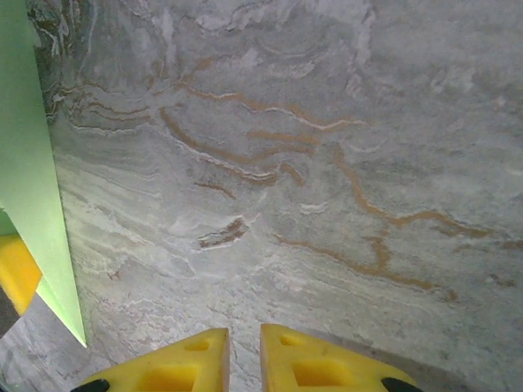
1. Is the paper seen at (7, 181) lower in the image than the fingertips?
no
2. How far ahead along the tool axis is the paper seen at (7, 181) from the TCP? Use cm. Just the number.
8.1
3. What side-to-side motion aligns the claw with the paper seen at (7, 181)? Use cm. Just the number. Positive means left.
10.9
